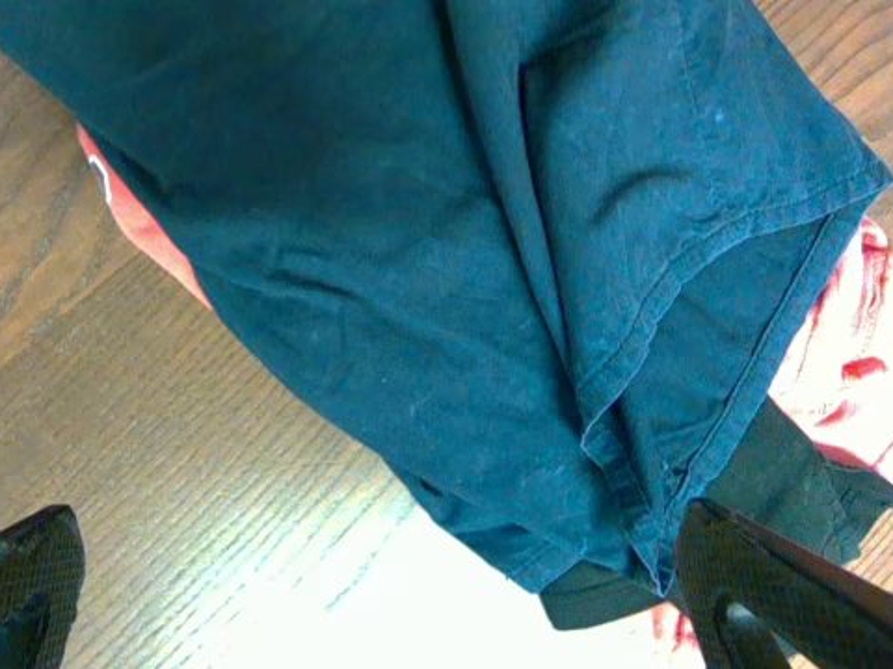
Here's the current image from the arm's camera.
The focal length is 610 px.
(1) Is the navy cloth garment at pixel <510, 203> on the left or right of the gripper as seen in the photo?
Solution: right
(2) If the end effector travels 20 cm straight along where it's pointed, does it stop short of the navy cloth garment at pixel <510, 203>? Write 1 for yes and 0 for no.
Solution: 0
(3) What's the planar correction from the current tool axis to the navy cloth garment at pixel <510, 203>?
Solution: right 4.8 cm; up 2.4 cm
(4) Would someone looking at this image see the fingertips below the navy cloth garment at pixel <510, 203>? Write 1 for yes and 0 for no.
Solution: 1
